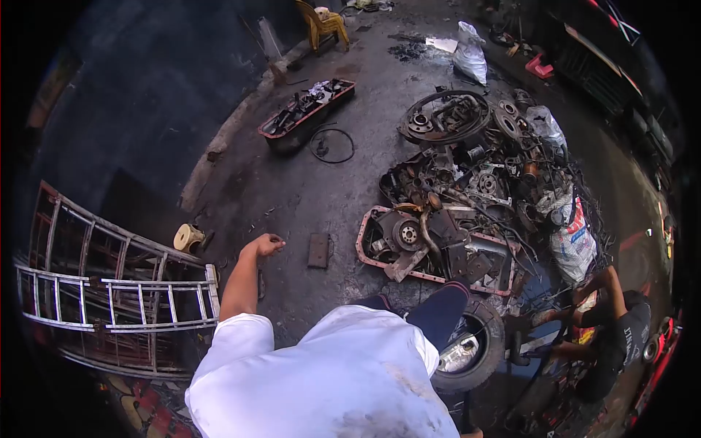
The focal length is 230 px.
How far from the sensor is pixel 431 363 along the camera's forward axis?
48.6 cm

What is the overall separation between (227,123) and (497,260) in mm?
3128

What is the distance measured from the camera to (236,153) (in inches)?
86.03

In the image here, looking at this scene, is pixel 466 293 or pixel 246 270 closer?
pixel 246 270

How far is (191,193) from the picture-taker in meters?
2.057

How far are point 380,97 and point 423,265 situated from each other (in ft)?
5.833

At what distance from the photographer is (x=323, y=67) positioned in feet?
7.766

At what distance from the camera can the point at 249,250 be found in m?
0.521

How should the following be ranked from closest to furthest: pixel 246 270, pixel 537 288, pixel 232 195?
pixel 246 270 < pixel 537 288 < pixel 232 195

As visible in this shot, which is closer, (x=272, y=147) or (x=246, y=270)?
(x=246, y=270)

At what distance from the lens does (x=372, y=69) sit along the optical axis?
2.269m

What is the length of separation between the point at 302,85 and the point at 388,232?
7.373 feet

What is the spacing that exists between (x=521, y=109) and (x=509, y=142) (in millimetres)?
928

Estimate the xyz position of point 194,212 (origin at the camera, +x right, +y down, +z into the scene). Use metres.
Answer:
(-1.776, -0.133, 2.027)

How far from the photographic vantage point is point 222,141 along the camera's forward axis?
2.198 meters

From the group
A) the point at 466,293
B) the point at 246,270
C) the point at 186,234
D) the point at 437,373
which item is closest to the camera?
the point at 246,270

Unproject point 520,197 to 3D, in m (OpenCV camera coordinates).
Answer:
(1.319, -0.219, 1.416)

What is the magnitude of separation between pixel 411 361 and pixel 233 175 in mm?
2393

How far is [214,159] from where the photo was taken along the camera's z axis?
211.8 cm

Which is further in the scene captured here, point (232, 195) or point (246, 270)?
point (232, 195)

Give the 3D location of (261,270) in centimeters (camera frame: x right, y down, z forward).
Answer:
(-75.0, 37.0, 167.6)

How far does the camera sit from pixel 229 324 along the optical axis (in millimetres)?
270

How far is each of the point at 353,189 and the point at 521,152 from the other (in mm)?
1597
